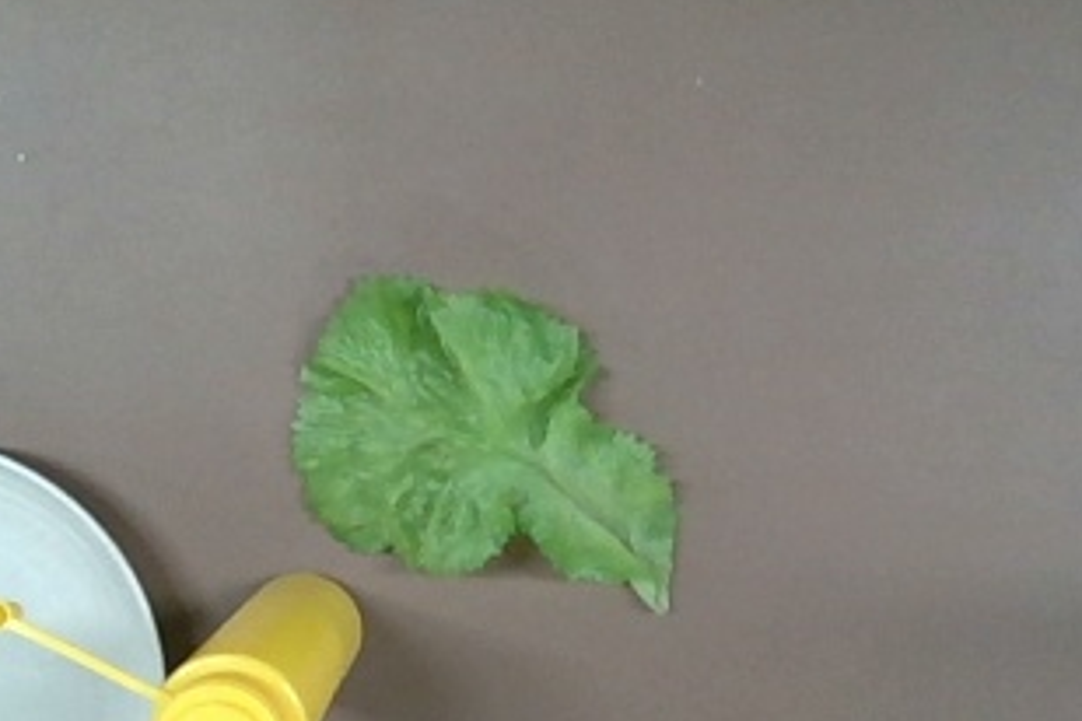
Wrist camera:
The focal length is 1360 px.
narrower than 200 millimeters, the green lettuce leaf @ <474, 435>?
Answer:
yep
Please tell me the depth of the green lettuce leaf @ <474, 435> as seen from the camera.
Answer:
534 millimeters
